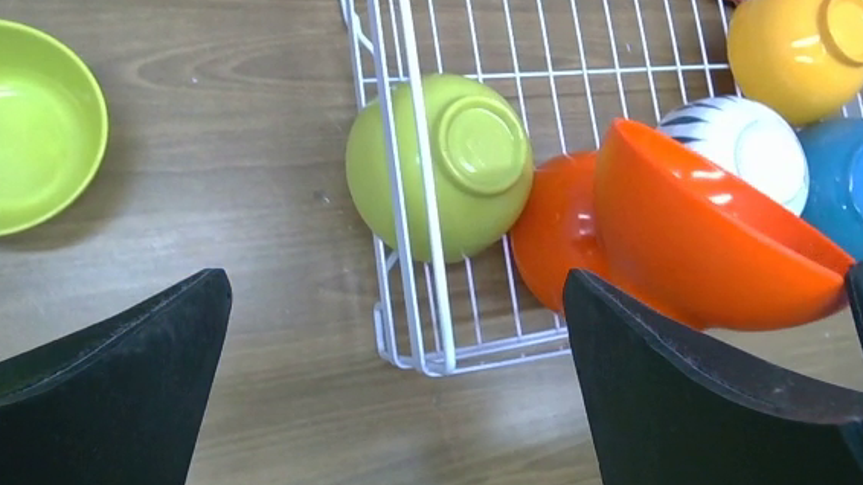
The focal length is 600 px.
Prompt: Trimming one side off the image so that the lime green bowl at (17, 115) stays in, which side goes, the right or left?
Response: right

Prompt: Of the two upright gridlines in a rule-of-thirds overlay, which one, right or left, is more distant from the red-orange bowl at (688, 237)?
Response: left

